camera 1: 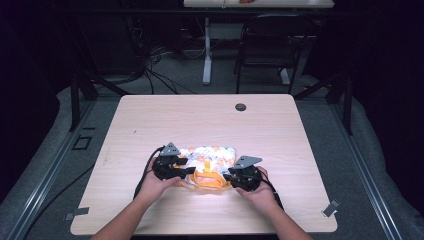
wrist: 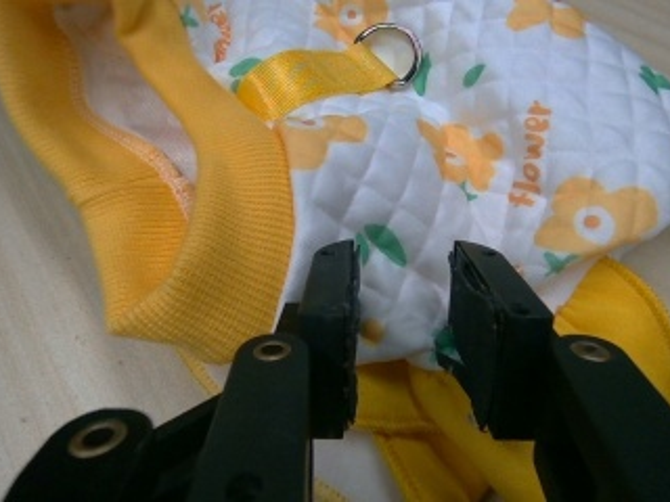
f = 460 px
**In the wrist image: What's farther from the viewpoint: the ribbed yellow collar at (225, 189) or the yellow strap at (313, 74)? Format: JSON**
{"result": "yellow strap"}

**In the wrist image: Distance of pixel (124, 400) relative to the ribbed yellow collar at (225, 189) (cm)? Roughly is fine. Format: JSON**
{"result_cm": 6}

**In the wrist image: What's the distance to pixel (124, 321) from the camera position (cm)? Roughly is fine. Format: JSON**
{"result_cm": 8}

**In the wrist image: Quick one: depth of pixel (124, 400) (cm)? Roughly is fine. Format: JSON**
{"result_cm": 11}

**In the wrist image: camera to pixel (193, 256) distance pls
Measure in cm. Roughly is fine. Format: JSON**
{"result_cm": 8}

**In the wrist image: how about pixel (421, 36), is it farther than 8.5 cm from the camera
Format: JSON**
{"result": true}

